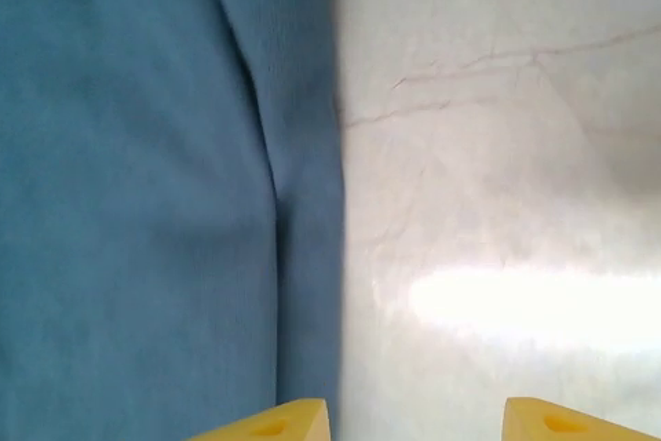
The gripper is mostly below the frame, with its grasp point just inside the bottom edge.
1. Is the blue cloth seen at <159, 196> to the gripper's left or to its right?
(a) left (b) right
a
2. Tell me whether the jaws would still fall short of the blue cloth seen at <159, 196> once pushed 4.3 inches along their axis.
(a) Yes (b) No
b
